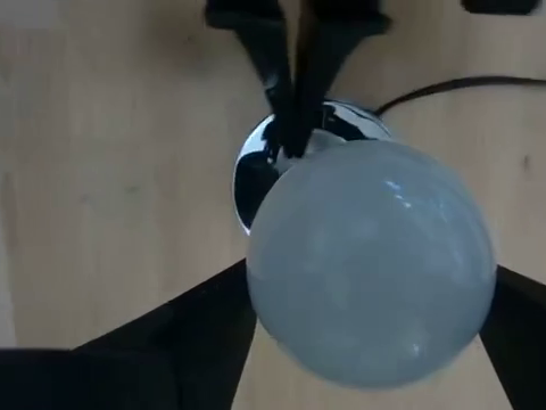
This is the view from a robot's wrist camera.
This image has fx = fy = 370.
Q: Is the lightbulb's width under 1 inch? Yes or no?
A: No.
